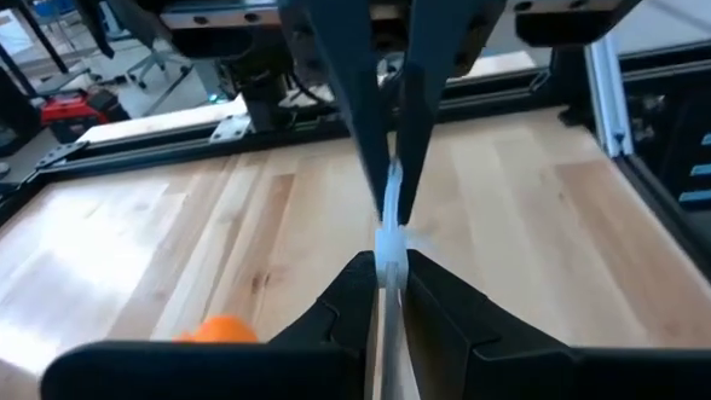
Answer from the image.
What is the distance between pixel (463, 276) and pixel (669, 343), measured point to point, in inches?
5.0 in.
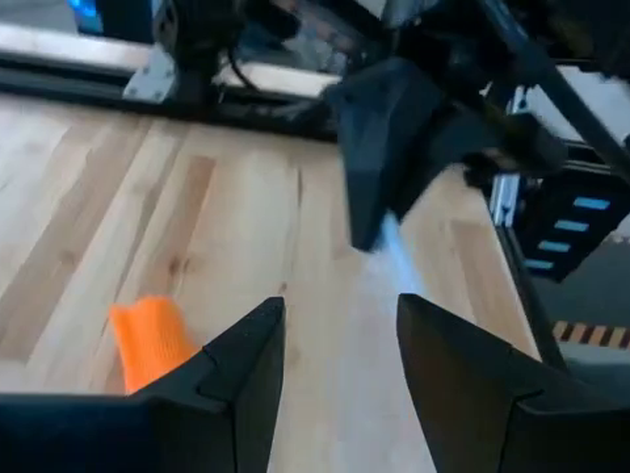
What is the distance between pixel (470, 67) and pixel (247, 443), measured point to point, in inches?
7.2 in.
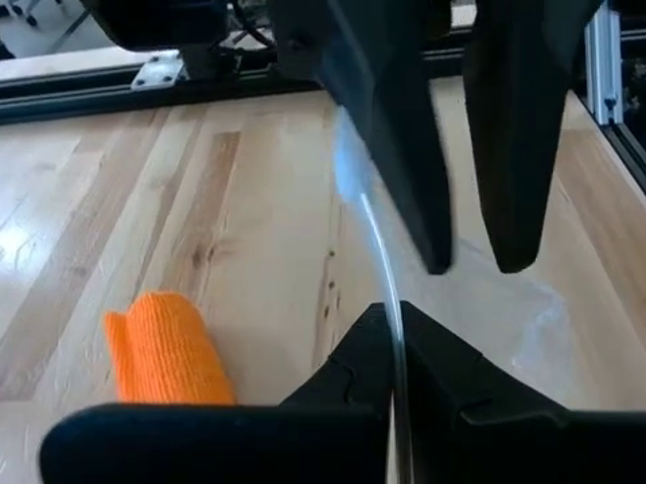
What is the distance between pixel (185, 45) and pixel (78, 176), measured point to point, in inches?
13.2 in.
